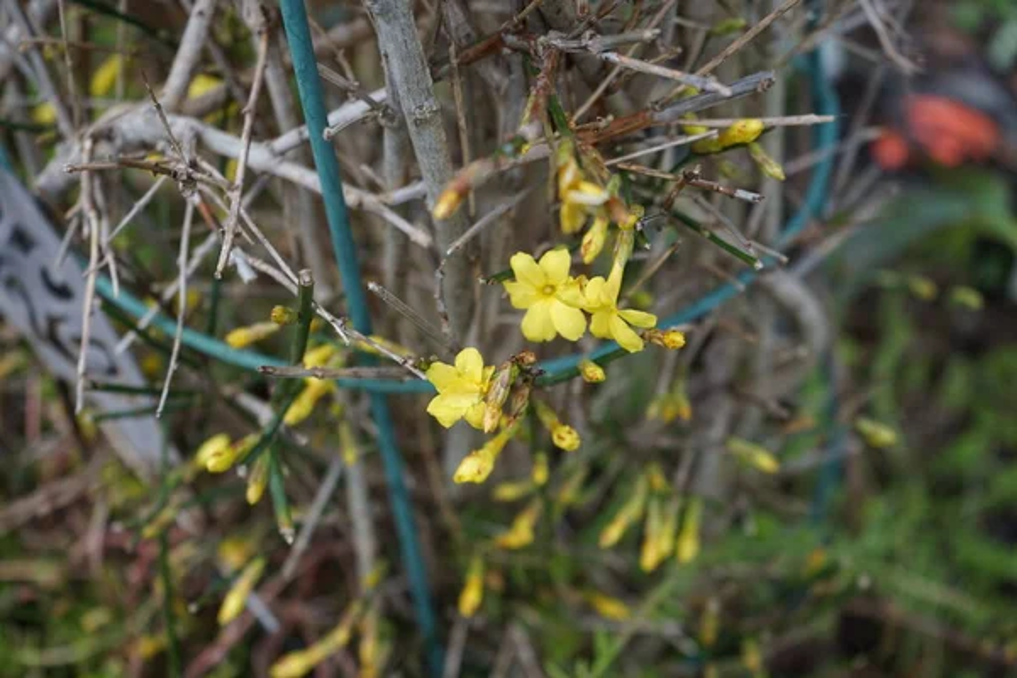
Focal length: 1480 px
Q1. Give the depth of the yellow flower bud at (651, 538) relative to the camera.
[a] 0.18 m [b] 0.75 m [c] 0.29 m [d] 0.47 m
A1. [d] 0.47 m

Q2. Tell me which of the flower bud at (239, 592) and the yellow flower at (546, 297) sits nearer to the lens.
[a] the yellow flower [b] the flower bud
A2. [a] the yellow flower

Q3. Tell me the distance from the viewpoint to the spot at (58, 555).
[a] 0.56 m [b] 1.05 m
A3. [a] 0.56 m

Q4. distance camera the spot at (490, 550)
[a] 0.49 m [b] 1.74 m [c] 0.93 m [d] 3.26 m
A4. [a] 0.49 m

